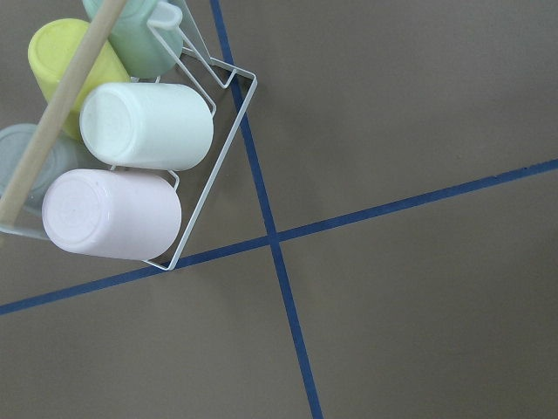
Operator: the spot at x=149, y=367 vs the spot at x=115, y=17, which is further away
Robot: The spot at x=149, y=367.
